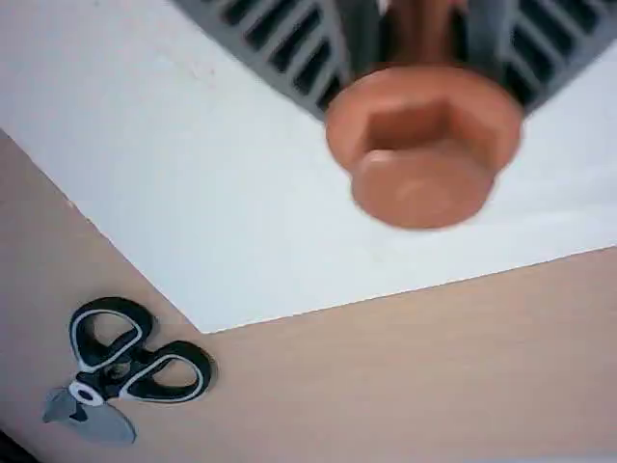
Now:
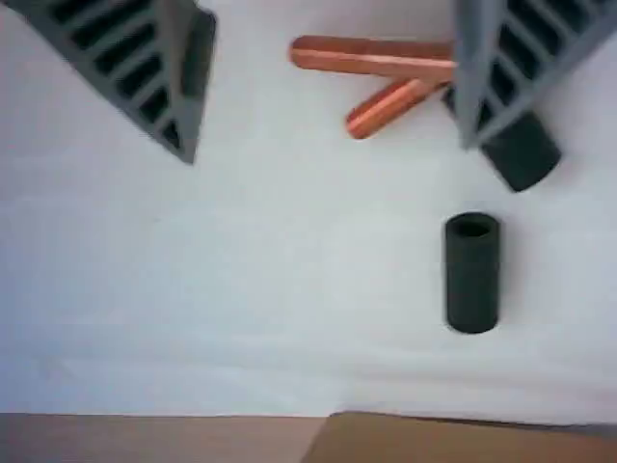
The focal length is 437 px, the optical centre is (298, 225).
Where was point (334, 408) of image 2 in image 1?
out of view
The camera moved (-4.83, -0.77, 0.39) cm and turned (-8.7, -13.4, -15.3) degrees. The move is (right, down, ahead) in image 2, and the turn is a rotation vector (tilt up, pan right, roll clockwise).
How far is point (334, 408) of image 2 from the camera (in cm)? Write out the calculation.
Match in image 1: out of view, so can't triangulate
Depth ≈ 25.0 cm
